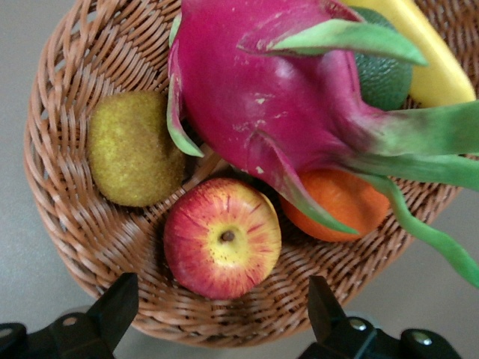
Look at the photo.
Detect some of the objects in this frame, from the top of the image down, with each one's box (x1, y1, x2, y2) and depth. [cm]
1. brown wicker basket: [25, 0, 479, 348]; 16.3 cm
2. yellow banana: [342, 0, 476, 108]; 20.3 cm
3. pink dragon fruit: [168, 0, 479, 286]; 12.9 cm
4. green avocado: [351, 7, 412, 111]; 18.1 cm
5. orange fruit: [280, 169, 389, 242]; 17.6 cm
6. red apple: [163, 178, 281, 299]; 16.2 cm

